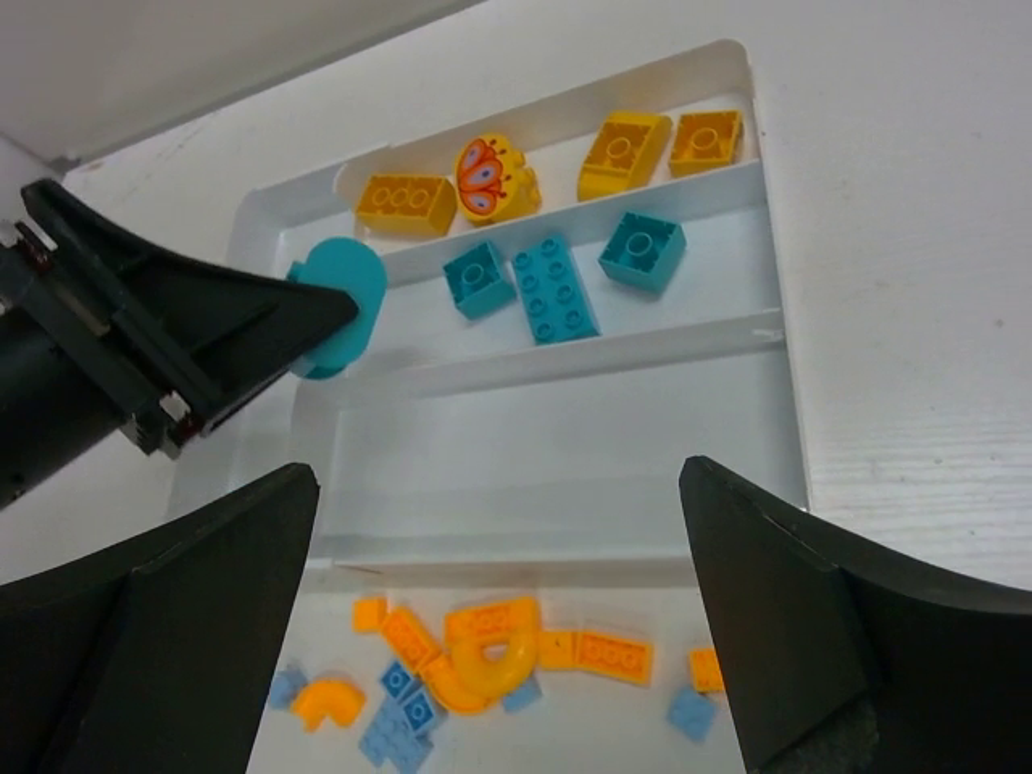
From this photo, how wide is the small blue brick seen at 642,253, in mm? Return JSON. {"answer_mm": 36}
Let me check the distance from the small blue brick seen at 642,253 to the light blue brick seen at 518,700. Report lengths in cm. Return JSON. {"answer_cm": 21.8}
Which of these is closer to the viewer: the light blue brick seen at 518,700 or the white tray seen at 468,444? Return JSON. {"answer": "light blue brick"}
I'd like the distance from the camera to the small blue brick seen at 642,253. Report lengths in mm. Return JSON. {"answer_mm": 316}
